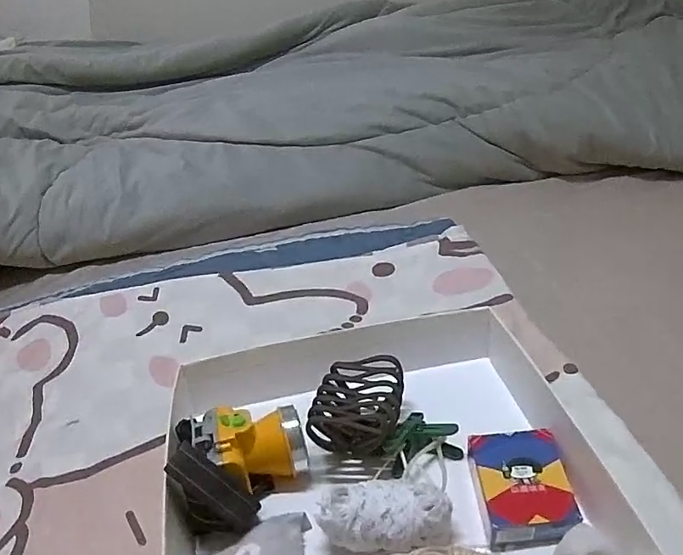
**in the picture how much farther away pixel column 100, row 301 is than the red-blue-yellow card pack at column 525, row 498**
30.5 centimeters.

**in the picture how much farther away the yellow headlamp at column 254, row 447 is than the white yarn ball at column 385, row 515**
6.8 centimeters.

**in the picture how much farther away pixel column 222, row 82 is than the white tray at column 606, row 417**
58.4 centimeters.

